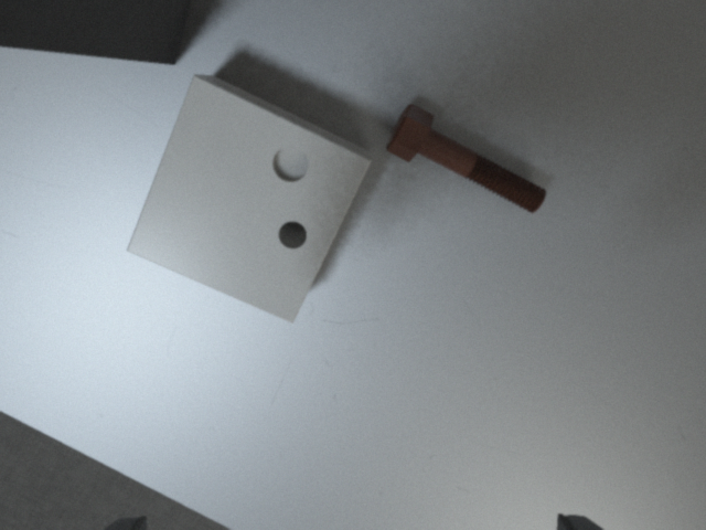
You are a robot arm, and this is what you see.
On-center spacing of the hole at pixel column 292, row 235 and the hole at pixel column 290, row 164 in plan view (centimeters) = 2.3 cm
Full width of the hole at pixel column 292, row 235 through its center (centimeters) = 0.9 cm
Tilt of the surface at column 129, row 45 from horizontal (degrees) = 90 deg
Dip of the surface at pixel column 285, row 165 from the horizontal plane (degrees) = 0 deg
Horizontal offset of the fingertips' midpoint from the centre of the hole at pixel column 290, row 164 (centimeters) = 7.0 cm
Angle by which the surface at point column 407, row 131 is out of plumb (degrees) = 89 deg
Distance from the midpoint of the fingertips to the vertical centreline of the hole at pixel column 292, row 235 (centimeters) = 4.8 cm
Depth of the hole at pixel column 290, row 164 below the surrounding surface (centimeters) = 0.3 cm
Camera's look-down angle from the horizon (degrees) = 73 deg
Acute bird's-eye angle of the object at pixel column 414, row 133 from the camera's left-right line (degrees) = 27 deg
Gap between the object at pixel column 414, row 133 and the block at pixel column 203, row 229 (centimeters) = 0.6 cm
